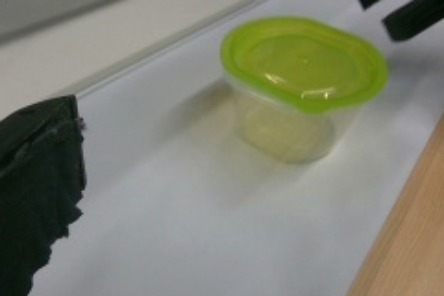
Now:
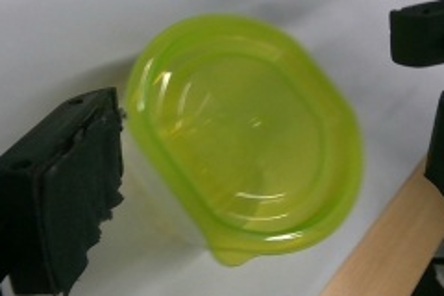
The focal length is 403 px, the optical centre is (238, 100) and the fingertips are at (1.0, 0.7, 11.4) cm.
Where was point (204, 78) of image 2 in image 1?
[262, 52]
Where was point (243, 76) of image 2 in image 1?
[287, 44]
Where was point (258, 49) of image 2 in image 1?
[287, 30]
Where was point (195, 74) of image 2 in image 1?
[257, 50]
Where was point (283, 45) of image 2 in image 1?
[301, 23]
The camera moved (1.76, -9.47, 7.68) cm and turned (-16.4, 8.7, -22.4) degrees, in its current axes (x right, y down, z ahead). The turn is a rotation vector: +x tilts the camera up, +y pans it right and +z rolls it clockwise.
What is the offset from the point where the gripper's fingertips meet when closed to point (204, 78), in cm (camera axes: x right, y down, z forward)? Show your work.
Match in image 1: (262, 52)
Lens distortion: small
With the camera's turn undone = (262, 52) rotated by (16.4, -8.7, 22.4) degrees = (243, -68)
Parallax in y = -68 - 78 = -146 px
Pixels from centre = -68 - 100 = -168 px
Depth = (focal length · move down - pixels from centre · move ahead) / parallax = (403 · (-9.47) - (-168) · 7.68) / (-146) = (-3816.41 - (-1290.24)) / (-146) = -2526.17 / (-146) = 17.3 cm
Right of the camera = (x - centre x) · depth / focal length = (204 - 238) · 17.3 / 403 = -1.5 cm
Down from the camera = (y - centre y) · depth / focal length = (78 - 100) · 17.3 / 403 = -0.9 cm
Offset = (right, down, depth) - fingertips = (-1.5, -0.9, 17.3) - (1.0, 0.7, 11.4) = (-2.5, -1.6, 5.9) cm
Is that point where the fingertips would close? no
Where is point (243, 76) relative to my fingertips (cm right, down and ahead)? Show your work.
Match in image 1: (287, 44)
Lens distortion: small
With the camera's turn undone = (287, 44) rotated by (16.4, -8.7, 22.4) degrees = (270, -64)
Parallax in y = -64 - 76 = -140 px
Pixels from centre = -64 - 100 = -164 px
Depth = (focal length · move down - pixels from centre · move ahead) / parallax = (403 · (-9.47) - (-164) · 7.68) / (-140) = (-3816.41 - (-1259.52)) / (-140) = -2556.89 / (-140) = 18.3 cm
Right of the camera = (x - centre x) · depth / focal length = (243 - 238) · 18.3 / 403 = 0.2 cm
Down from the camera = (y - centre y) · depth / focal length = (76 - 100) · 18.3 / 403 = -1.1 cm
Offset = (right, down, depth) - fingertips = (0.2, -1.1, 18.3) - (1.0, 0.7, 11.4) = (-0.8, -1.8, 6.9) cm
Is that point where the fingertips would close? no
